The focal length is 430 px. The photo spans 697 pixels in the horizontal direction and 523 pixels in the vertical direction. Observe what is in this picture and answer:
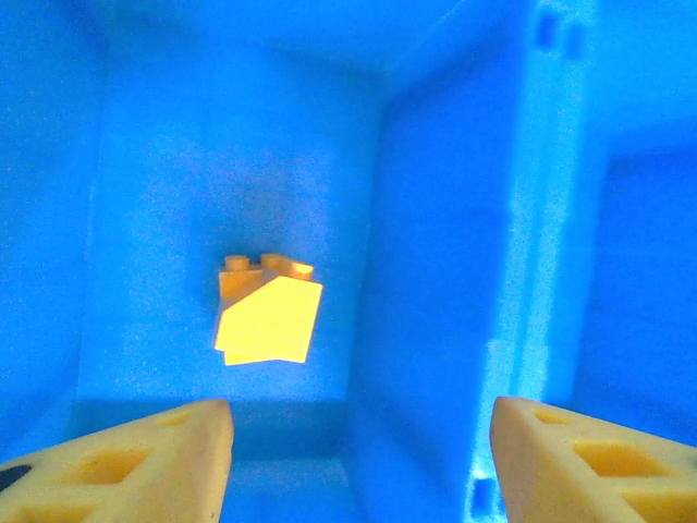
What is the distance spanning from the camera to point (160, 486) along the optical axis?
6.3 centimetres

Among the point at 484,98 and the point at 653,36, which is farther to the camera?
the point at 653,36

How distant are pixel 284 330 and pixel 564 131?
4.29 inches

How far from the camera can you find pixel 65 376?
17.3cm

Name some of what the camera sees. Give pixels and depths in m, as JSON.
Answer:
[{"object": "yellow sloped plastic brick", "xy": [268, 316], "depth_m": 0.149}]

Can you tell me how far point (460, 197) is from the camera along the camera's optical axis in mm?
143

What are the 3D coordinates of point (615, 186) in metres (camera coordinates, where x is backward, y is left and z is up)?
(-0.259, -0.160, 0.046)

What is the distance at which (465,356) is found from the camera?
0.130 m

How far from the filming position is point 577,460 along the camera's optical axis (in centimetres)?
6.3

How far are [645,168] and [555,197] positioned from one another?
0.165 m

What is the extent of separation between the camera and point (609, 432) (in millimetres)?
71

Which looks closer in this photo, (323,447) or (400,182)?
(400,182)

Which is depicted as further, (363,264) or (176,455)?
(363,264)

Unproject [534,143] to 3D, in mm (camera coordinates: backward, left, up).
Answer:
(-120, -51, 33)

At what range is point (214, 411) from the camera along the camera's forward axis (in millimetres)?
84

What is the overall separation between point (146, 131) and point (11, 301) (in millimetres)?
95

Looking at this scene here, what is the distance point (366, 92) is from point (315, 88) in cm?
2.6

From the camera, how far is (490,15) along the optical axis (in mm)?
135
